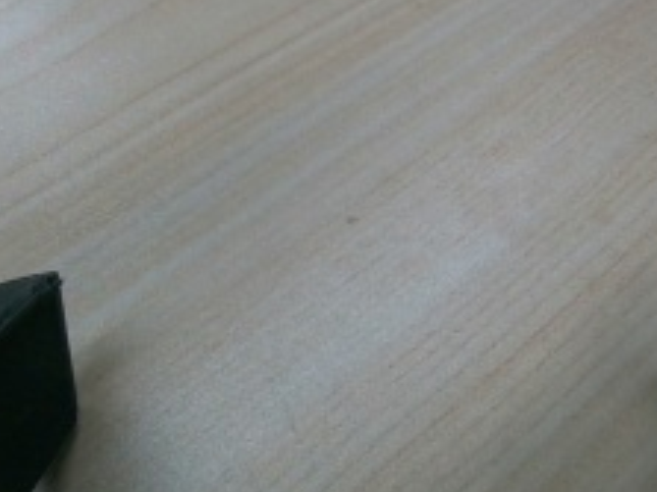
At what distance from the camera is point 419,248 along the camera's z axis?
0.12 m

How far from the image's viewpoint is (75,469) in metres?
0.10

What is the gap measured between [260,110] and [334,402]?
60 mm

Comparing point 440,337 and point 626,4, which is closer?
point 440,337

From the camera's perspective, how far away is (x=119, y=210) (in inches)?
4.73

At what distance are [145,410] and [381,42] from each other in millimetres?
89

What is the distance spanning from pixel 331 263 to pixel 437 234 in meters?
0.02

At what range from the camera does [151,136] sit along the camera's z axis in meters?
0.13

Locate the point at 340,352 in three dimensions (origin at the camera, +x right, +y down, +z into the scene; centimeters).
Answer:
(0.2, 1.8, 11.0)

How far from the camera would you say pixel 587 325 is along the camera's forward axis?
0.11 meters

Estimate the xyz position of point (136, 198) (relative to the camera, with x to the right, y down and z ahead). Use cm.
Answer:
(-3.6, -0.9, 12.1)

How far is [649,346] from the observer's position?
0.370 feet

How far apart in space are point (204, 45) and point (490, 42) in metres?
0.06

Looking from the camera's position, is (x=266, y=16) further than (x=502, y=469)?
Yes

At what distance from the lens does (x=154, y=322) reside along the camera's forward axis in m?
0.11

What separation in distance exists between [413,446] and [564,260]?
0.147 feet

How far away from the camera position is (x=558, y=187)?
4.95 inches

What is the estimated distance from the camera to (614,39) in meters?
0.14

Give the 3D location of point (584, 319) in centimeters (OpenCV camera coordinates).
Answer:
(4.6, 1.3, 11.5)

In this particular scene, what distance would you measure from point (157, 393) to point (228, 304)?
0.02 metres
